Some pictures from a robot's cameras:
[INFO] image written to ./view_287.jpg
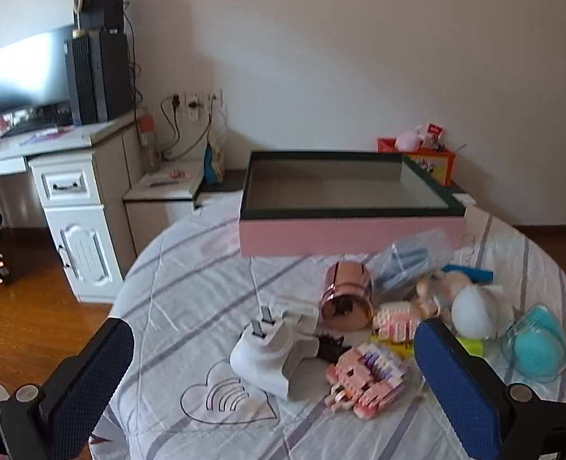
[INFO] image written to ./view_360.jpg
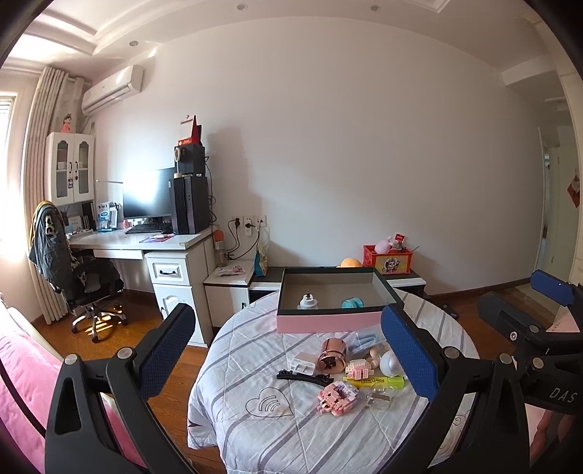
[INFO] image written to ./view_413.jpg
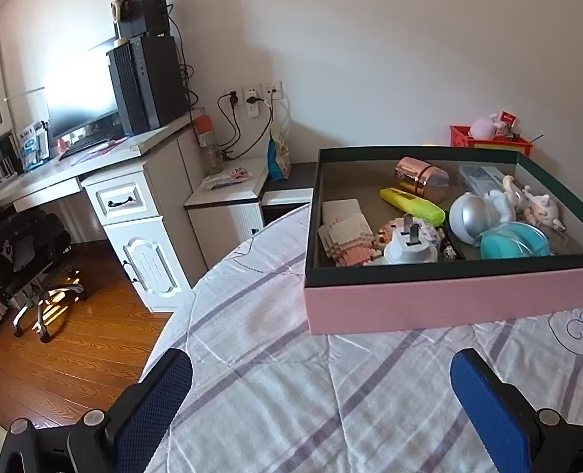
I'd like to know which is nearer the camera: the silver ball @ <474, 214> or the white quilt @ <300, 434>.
white quilt
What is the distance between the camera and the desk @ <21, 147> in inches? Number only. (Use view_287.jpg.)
38.3
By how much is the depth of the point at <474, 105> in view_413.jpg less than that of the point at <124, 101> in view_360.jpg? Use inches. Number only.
12.2
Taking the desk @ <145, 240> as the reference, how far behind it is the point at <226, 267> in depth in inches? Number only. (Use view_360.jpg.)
12.6
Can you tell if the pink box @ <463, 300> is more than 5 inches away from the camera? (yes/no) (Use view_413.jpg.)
Yes.
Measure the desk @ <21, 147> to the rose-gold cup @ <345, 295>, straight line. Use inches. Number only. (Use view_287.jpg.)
51.2
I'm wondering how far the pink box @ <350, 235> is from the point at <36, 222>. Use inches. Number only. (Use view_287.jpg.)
84.1
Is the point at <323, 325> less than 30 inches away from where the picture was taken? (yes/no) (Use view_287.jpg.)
Yes.
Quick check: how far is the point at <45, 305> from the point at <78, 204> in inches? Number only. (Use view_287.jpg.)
23.6
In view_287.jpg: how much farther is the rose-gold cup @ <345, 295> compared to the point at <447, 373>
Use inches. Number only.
7.9
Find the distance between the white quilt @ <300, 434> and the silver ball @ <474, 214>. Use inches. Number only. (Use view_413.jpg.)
9.1
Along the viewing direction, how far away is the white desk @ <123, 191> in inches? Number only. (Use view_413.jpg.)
37.2
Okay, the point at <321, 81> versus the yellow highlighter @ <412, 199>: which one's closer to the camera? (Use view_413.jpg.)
yellow highlighter @ <412, 199>
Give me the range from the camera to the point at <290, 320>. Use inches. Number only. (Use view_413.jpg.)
9.0
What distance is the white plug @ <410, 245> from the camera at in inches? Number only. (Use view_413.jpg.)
7.7
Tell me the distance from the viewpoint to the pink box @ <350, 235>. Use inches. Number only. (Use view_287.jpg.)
15.4
